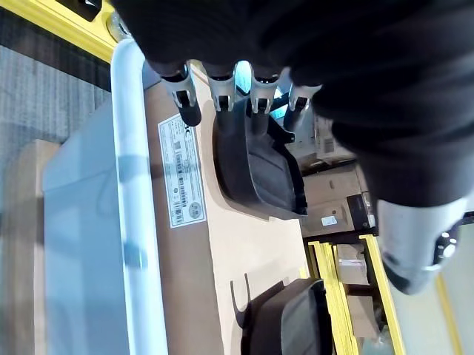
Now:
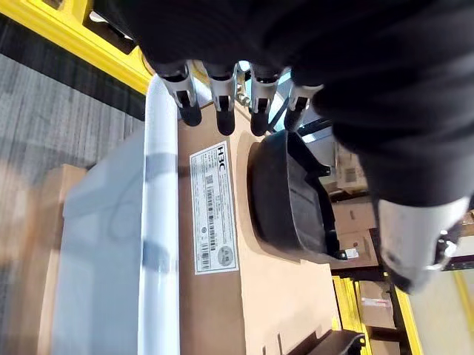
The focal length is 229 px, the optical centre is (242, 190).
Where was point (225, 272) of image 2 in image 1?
[195, 223]
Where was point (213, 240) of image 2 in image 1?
[184, 198]
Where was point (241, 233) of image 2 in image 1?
[207, 190]
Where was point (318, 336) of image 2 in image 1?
[285, 284]
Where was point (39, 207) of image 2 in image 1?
[16, 184]
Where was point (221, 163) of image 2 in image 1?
[187, 130]
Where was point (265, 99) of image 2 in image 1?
on the gripper
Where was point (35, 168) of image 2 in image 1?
[6, 146]
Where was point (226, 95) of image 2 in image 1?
on the gripper
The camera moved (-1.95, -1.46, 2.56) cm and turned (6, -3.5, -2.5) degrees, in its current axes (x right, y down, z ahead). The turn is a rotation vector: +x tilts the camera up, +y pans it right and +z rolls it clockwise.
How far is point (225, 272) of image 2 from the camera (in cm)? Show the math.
Match in image 1: (195, 223)
Lens distortion: small
Corrected for the turn = (195, 223) rotated by (-6, 3.5, 2.5) degrees = (207, 246)
Shift in y = 246 − 272 = -26 px
Pixels from centre = 246 − 190 = 56 px
Depth = (focal length × move down − pixels from centre × move ahead) / shift = (229 × (-1.46) − 56 × 2.56) / (-26) = (-334.34 − 143.36) / (-26) = -477.7 / (-26) = 18.4 cm
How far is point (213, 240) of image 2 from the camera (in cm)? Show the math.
Match in image 1: (184, 198)
Lens distortion: small
Corrected for the turn = (184, 198) rotated by (-6, 3.5, 2.5) degrees = (197, 220)
Shift in y = 220 − 240 = -20 px
Pixels from centre = 220 − 190 = 30 px
Depth = (focal length × move down − pixels from centre × move ahead) / shift = (229 × (-1.46) − 30 × 2.56) / (-20) = (-334.34 − 76.8) / (-20) = -411.14 / (-20) = 20.6 cm
